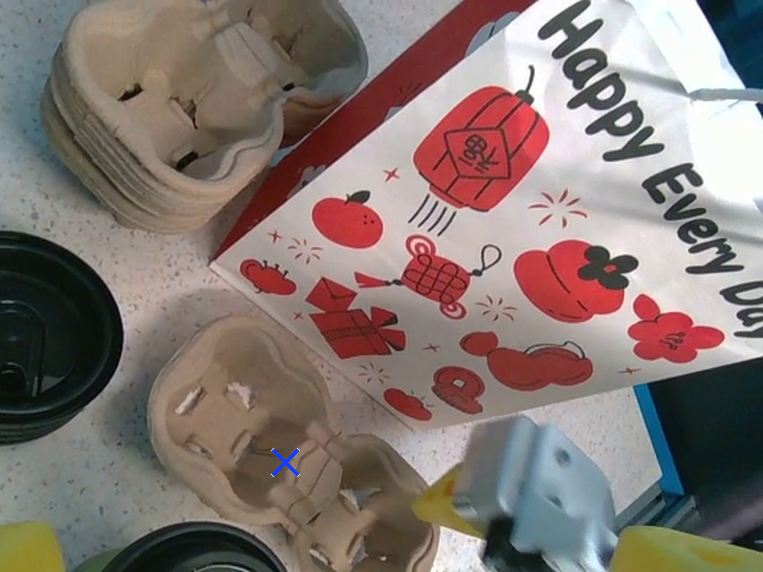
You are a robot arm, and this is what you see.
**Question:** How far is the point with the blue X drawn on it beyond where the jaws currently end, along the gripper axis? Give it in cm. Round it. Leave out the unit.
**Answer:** 19

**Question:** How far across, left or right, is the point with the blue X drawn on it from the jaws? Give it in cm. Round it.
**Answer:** left: 3

